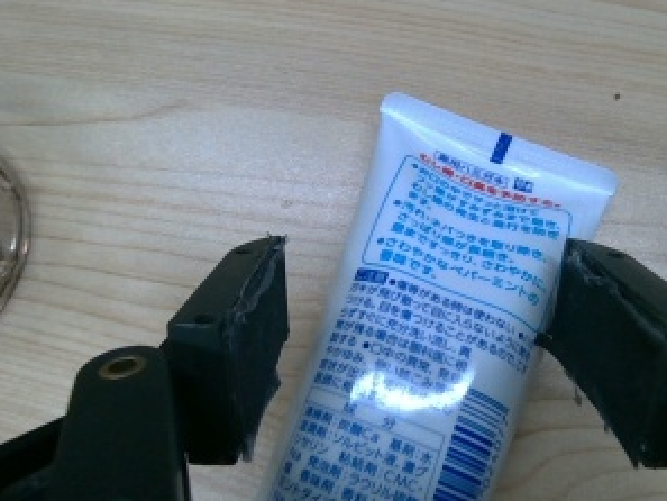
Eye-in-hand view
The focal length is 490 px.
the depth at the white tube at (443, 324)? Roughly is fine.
around 4 in
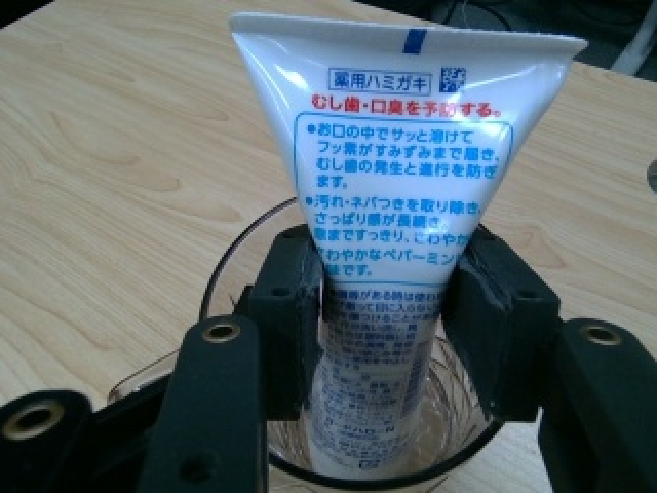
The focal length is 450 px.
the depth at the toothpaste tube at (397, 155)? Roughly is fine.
around 3 in
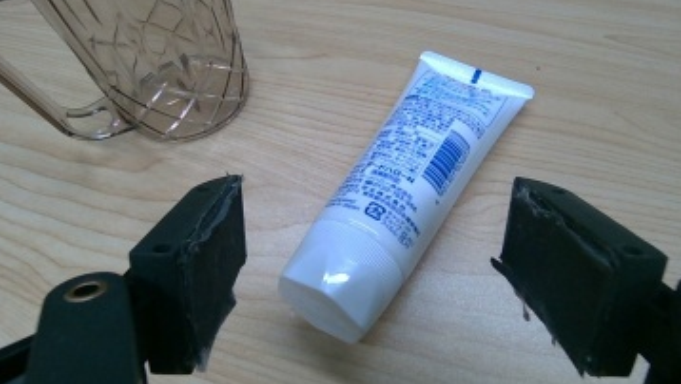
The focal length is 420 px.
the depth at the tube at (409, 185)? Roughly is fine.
around 6 in
